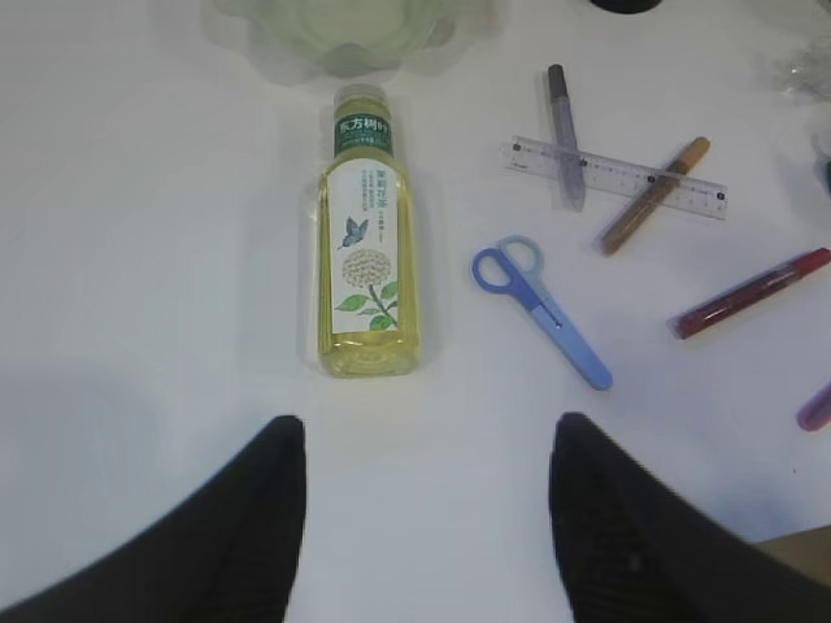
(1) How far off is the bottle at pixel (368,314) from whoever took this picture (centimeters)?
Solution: Roughly 36.4 cm from the viewpoint.
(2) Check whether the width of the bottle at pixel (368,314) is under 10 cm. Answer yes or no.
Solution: yes
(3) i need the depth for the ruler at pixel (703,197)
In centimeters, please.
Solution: Around 46.5 cm.
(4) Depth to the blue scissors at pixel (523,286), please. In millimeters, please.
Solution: It's about 437 mm away.
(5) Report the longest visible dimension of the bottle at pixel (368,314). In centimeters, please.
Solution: Looks like 20.2 cm.
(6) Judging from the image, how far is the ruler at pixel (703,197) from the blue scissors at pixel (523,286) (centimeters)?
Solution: It comes to 15.1 cm.
